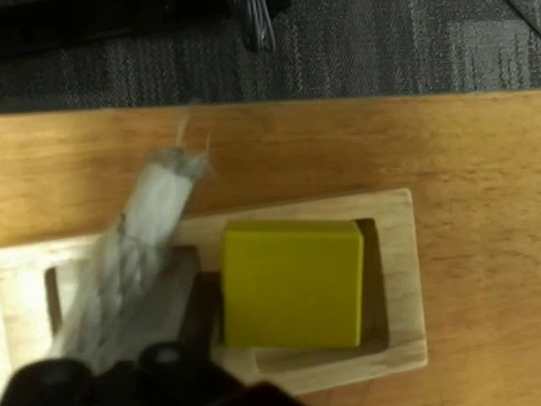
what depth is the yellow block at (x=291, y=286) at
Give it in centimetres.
13.8 cm
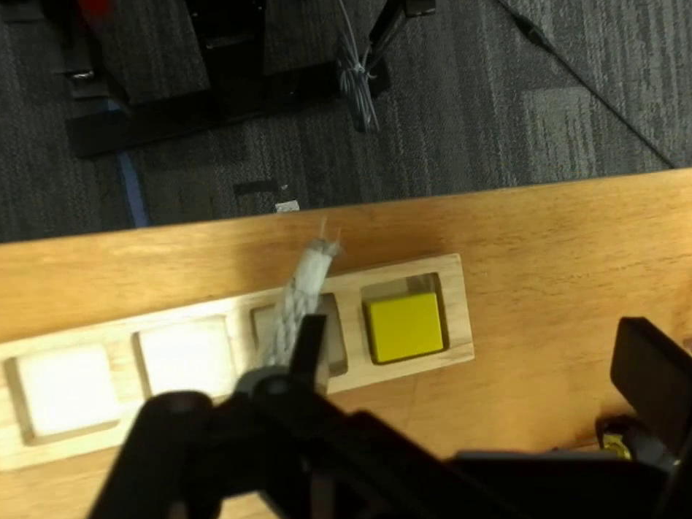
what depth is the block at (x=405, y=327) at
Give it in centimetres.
24.7 cm
